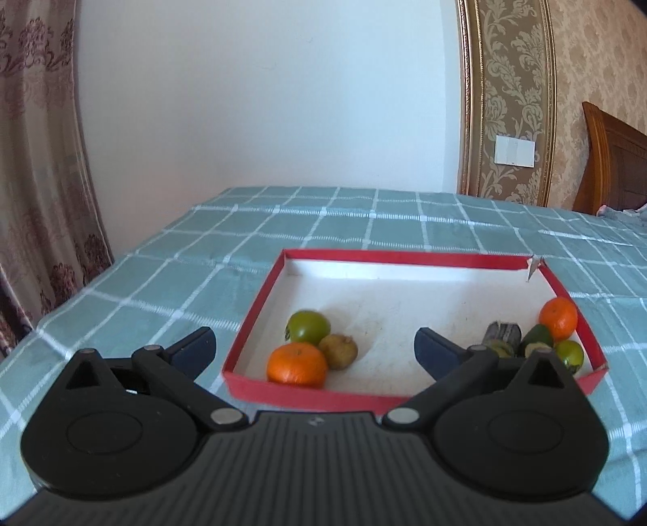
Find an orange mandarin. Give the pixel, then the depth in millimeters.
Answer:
(297, 363), 196 millimeters

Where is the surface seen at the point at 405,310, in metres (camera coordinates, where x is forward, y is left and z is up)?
(0.292, -0.090, -0.054)

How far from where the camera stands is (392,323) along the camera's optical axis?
27.8cm

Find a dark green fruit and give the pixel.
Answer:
[534,336]

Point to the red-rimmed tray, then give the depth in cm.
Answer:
(259, 307), 27.0 cm

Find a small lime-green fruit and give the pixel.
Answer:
[571, 354]

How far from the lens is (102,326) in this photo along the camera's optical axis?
0.278 metres

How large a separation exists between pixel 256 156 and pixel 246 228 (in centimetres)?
43.1

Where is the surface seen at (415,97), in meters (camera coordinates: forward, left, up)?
(0.781, -0.298, 0.476)

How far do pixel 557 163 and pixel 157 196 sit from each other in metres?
1.450

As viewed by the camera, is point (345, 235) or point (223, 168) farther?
point (223, 168)

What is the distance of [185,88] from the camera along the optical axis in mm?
742

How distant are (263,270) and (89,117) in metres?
0.927

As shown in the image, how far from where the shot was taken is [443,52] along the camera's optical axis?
0.711 meters

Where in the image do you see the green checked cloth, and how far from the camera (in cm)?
[170, 266], 39.6 cm

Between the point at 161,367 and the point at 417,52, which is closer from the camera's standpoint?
the point at 161,367

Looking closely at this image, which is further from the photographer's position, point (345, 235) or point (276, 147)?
point (276, 147)

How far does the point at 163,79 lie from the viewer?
719 millimetres

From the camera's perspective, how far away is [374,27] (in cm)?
68.2

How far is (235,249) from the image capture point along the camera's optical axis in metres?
0.433

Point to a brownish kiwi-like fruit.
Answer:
(338, 350)

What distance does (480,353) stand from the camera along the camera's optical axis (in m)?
0.088

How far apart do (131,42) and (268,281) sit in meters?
0.957
